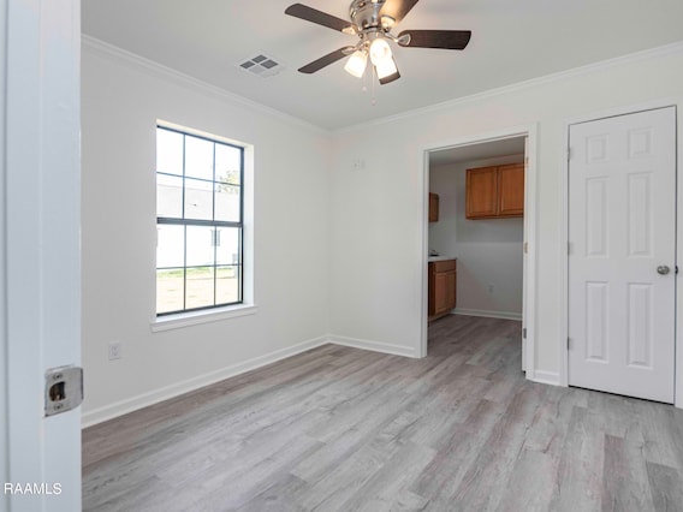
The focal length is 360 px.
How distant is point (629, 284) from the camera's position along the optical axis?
275 centimetres

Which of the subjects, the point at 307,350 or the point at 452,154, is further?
the point at 452,154

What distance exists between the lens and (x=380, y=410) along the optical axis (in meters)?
2.60

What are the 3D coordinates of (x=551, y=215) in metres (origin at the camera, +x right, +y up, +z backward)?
(1.75, 0.34, -3.05)

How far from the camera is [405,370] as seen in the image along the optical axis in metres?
3.43

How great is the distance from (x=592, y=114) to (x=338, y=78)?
6.67ft

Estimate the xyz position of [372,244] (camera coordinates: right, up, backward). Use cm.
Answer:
(34, 13, -413)

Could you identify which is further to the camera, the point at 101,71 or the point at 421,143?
the point at 421,143

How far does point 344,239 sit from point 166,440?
274cm

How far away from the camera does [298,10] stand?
1.76m

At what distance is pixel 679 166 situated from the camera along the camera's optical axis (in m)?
2.56

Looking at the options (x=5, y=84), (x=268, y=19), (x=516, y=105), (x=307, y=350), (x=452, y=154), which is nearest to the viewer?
(x=5, y=84)

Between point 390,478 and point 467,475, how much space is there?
40cm

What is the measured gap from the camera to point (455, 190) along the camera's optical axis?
6297 millimetres

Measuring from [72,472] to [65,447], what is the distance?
5 cm

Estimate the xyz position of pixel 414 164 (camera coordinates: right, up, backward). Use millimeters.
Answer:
(761, 965, -3827)

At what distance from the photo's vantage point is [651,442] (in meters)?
2.15

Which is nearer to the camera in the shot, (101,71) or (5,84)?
(5,84)

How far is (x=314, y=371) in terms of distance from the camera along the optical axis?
3.39 meters

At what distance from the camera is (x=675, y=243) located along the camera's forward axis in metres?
2.58

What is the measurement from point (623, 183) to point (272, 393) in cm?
315

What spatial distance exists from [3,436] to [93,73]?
8.87 ft

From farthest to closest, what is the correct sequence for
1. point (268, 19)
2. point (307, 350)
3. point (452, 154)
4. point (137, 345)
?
point (452, 154) → point (307, 350) → point (137, 345) → point (268, 19)
